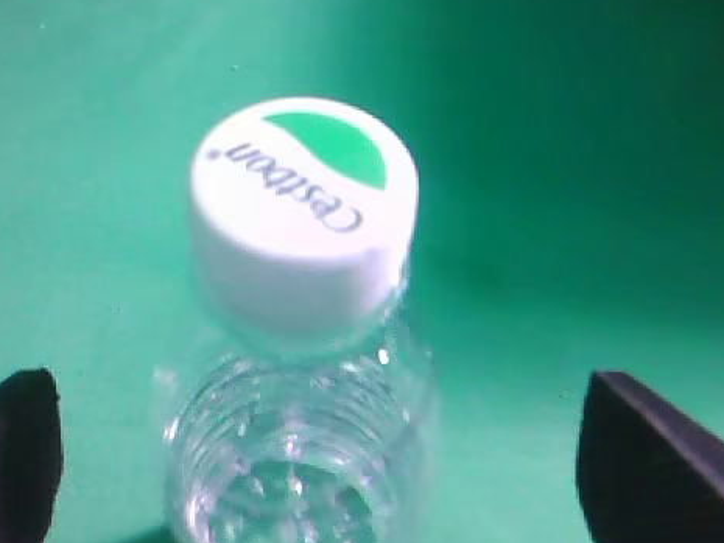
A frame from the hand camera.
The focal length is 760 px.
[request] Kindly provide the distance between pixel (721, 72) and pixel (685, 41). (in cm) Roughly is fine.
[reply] roughly 3 cm
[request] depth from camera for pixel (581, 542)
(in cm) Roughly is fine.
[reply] roughly 26 cm
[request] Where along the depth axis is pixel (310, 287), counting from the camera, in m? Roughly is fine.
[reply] roughly 0.10 m
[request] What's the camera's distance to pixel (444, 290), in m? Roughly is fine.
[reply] roughly 0.32 m
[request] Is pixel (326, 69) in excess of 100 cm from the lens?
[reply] no
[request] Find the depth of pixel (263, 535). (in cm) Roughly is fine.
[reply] roughly 15 cm
